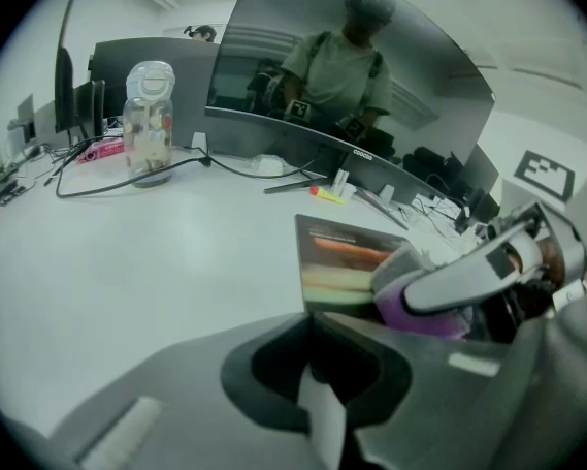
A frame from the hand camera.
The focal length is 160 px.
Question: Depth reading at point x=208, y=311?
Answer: 10.0 cm

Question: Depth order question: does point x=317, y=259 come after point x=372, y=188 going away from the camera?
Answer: no

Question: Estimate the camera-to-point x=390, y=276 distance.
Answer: 11.4 cm

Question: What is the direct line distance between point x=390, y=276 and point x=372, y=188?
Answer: 40.1 cm

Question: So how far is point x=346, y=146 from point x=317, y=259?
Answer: 23.6 cm

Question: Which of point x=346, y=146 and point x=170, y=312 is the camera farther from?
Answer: point x=346, y=146

